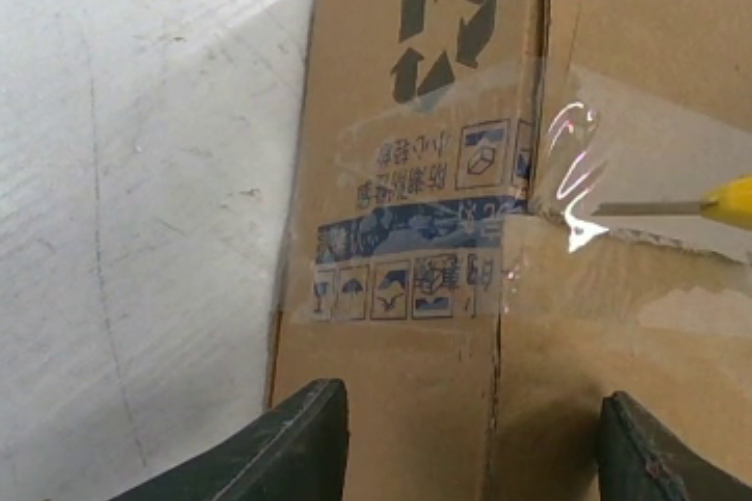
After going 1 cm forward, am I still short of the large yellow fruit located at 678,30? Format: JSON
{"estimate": null}
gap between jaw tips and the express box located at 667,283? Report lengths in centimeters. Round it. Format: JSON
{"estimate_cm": 5}
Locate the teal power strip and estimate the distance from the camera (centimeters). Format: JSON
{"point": null, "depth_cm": null}
